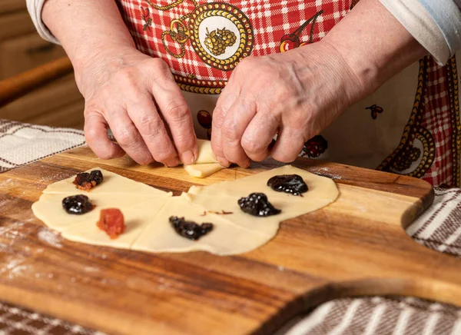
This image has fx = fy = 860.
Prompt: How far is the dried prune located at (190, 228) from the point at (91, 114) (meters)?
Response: 0.233

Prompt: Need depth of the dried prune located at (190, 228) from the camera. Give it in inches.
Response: 32.6

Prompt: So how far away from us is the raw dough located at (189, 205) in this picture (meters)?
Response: 0.893

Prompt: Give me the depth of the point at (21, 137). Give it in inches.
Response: 46.4

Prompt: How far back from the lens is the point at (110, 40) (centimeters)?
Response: 103.7

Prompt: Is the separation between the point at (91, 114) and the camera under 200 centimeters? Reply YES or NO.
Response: YES

